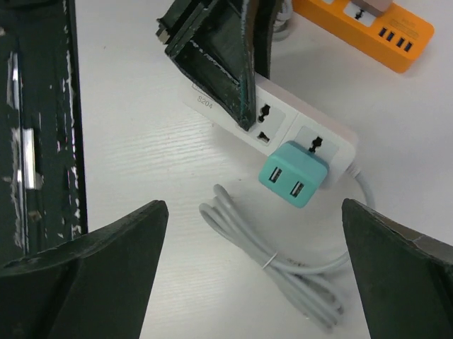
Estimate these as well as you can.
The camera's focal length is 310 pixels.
### Is the gap between the gripper fingertips and the orange socket strip at (391, 37) at most 20 cm, measured in a straight line? Return a boolean.
False

### Would getting the orange socket strip at (391, 37) to the teal plug involve moving it closer to the camera or farther from the camera?
Closer

### Hey, is the white power strip at (291, 121) more than 5 cm away from the gripper's fingertips if you measure in a straight line? Return a boolean.
True

### in the picture, is the teal plug down or up relative to the white power strip at (291, 121)?
Down

### Does steering the gripper right carry it toward the teal plug? Return a boolean.
True

